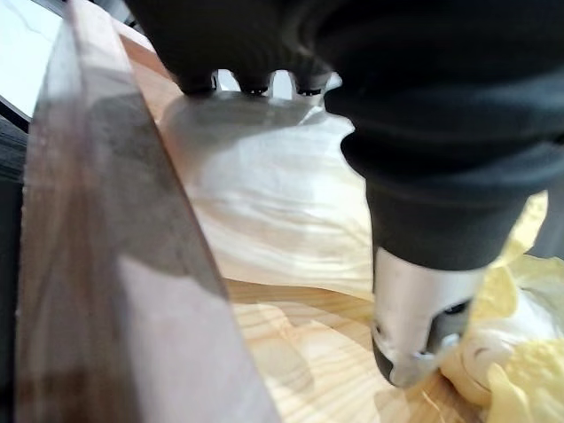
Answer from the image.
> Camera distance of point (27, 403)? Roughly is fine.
8 cm
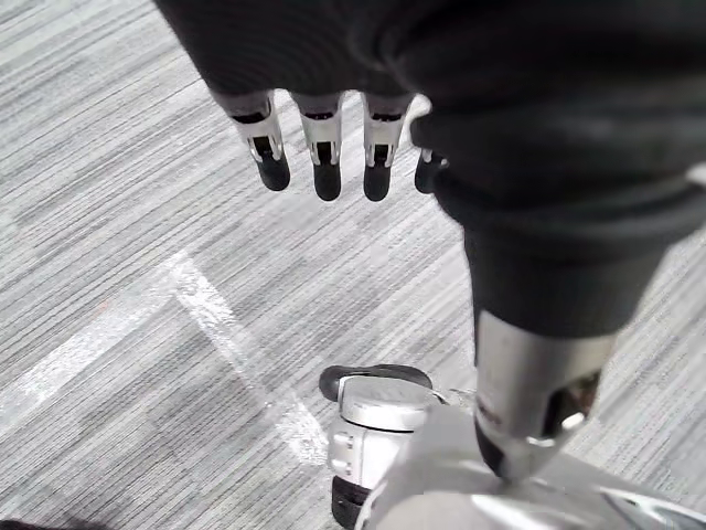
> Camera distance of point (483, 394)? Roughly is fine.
8 cm
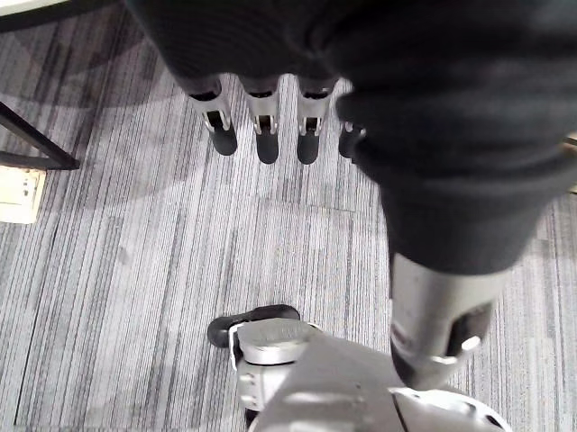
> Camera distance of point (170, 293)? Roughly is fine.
52 cm
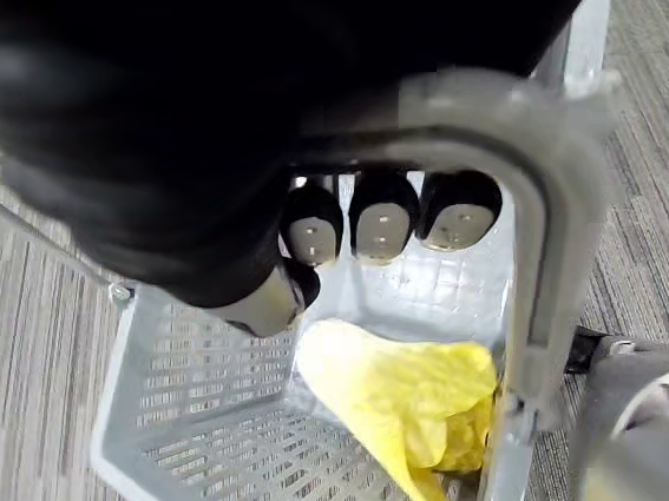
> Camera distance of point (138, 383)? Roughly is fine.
25 cm
